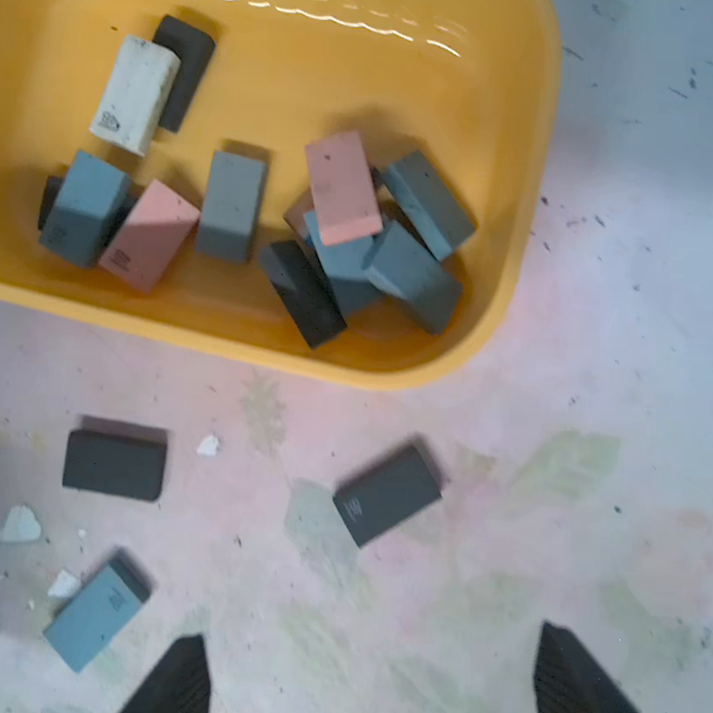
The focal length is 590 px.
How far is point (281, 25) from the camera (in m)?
0.28
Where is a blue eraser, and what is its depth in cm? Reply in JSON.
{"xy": [342, 258], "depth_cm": 25.2}
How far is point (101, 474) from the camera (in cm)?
27.4
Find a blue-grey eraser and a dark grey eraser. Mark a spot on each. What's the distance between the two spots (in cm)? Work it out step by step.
Blue-grey eraser: pixel (428, 204), depth ≈ 25.6 cm
Dark grey eraser: pixel (399, 486), depth ≈ 26.7 cm
Difference across the image ≈ 11.8 cm
Depth difference = 26.7 - 25.6 = 1.1 cm
Distance = √(difference across the image² + depth difference²) = √(11.8² + 1.1²) = 11.9 cm
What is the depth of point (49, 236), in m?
0.27
